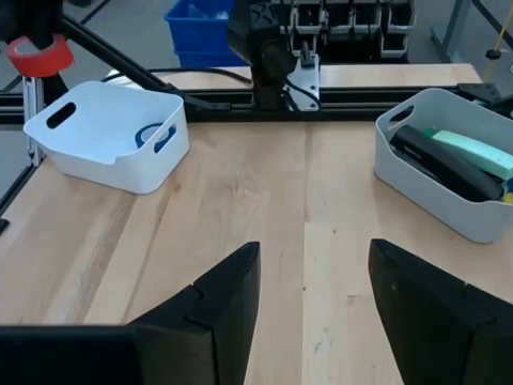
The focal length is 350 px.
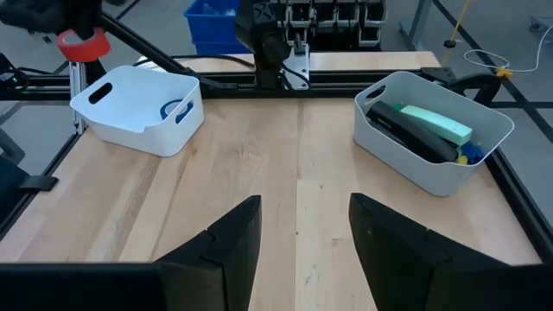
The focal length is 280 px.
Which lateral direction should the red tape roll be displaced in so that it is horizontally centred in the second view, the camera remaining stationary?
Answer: right
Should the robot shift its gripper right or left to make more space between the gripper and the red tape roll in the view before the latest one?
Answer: right
